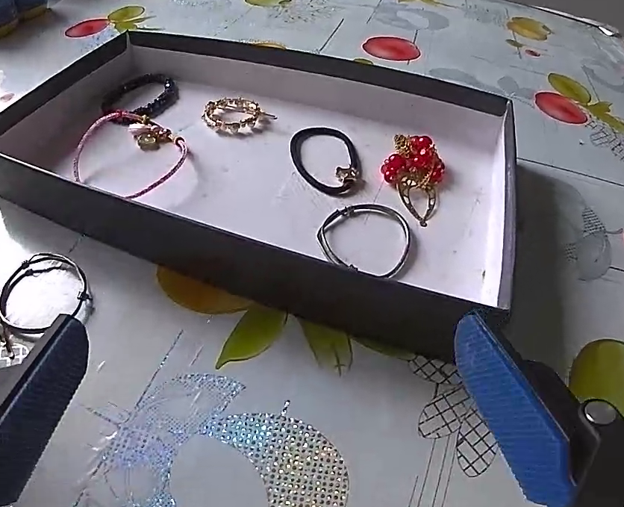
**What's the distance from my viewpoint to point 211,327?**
About 0.191 m

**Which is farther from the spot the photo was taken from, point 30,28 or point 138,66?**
Point 30,28

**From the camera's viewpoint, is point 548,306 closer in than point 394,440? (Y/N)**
N

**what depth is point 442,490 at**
About 0.148 m

